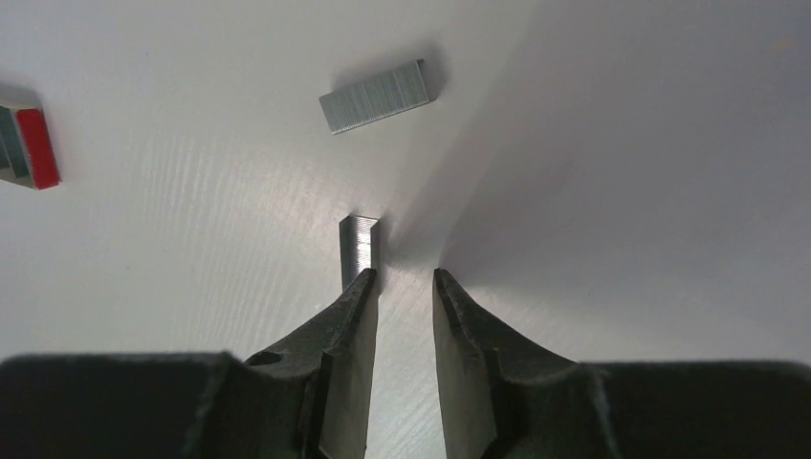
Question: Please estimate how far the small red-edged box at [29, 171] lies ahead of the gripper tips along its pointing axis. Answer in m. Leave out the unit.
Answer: 0.062

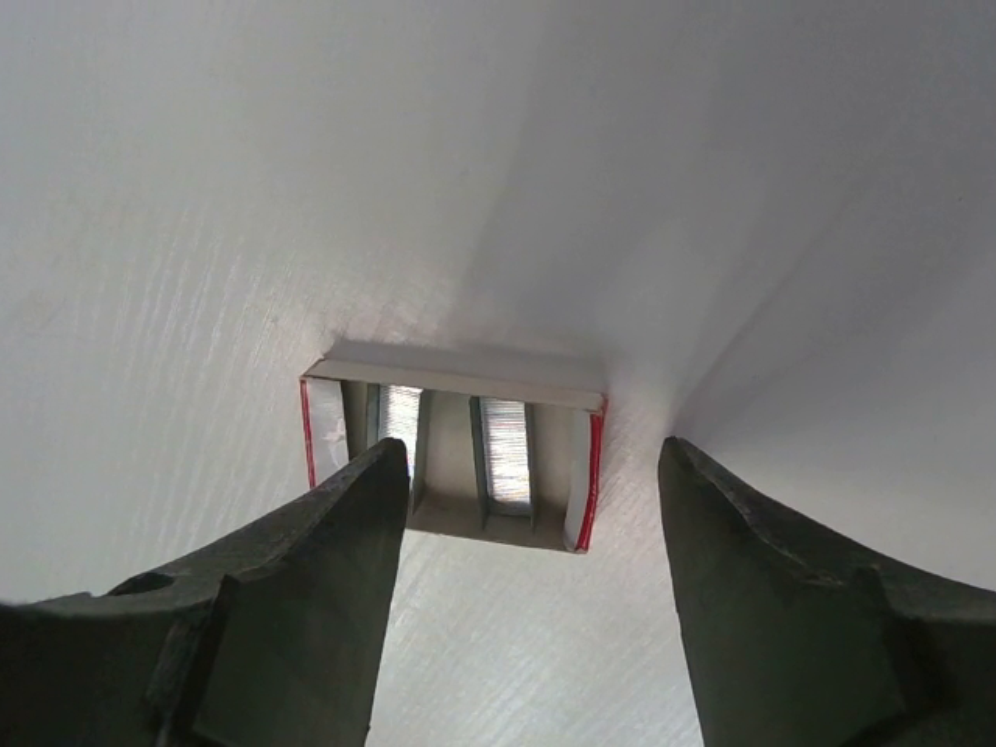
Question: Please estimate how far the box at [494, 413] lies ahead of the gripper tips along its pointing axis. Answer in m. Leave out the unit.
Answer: 0.009

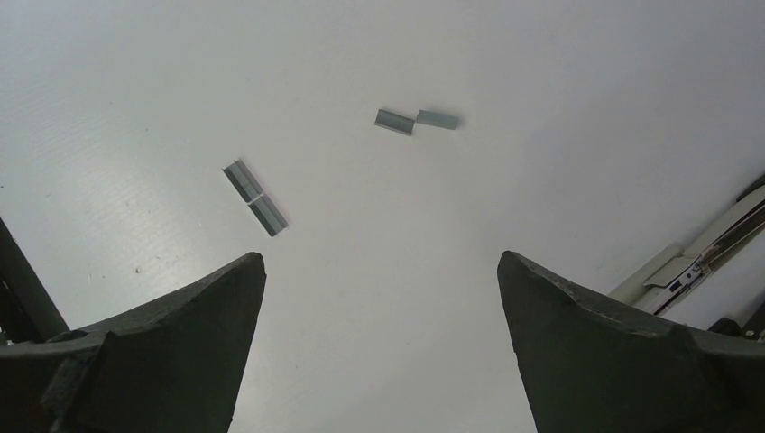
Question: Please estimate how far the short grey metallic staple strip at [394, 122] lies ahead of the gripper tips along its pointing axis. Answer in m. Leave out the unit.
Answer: 0.196

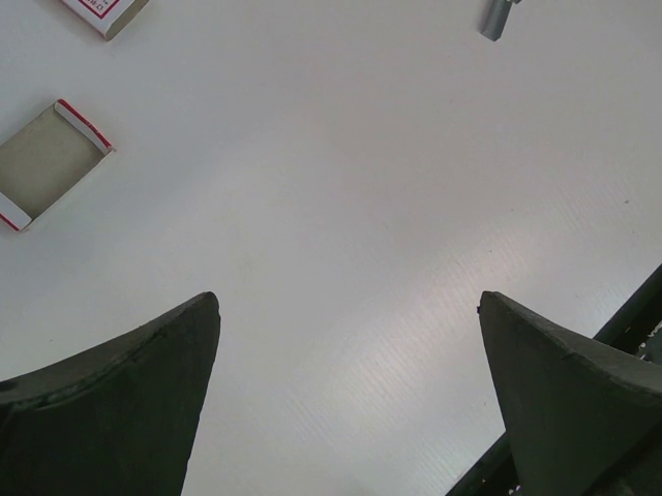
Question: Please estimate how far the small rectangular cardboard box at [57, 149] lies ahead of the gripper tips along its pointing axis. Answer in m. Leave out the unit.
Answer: 0.124

